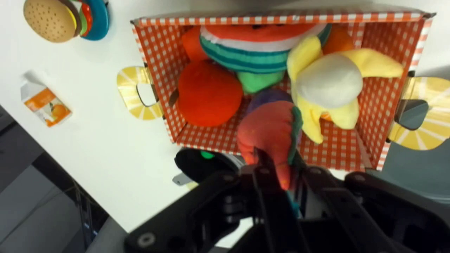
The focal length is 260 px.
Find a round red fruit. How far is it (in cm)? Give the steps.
Location: (211, 96)
Edge pixels: (178, 85), (239, 106)
Size in pixels = √((239 − 178)² + (106 − 85)²) = 65 px
True size ≈ 7.5 cm
Depth = focal length × true size / size in pixels = 260 × 7.5 / 65 = 30.0 cm
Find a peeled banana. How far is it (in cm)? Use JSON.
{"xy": [328, 82], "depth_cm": 21.4}
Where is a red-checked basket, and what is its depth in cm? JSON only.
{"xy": [314, 154], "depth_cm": 31.6}
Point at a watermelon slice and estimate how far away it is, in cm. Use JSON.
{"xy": [246, 60], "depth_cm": 26.7}
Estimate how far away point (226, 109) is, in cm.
29.9
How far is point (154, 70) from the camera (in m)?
0.31
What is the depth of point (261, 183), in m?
0.11
